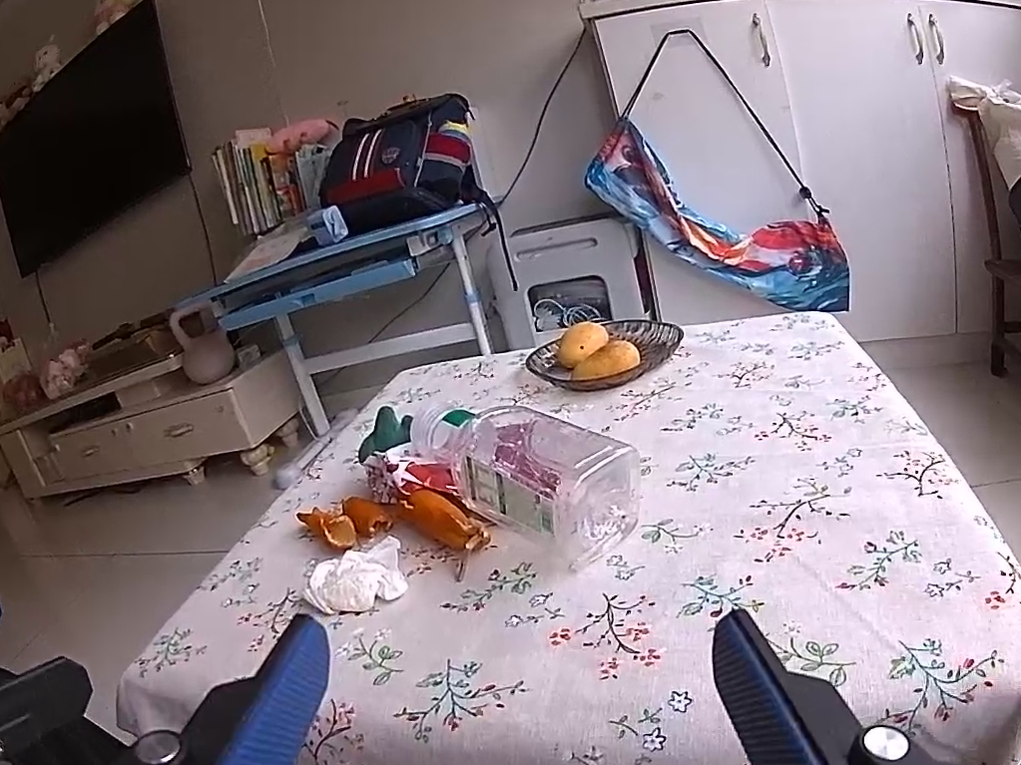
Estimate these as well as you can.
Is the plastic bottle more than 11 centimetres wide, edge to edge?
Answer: No
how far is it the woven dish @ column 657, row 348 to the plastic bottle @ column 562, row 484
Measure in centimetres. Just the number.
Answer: 33.5
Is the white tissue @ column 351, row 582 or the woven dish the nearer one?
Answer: white tissue
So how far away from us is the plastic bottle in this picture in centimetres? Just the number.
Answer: 30.3
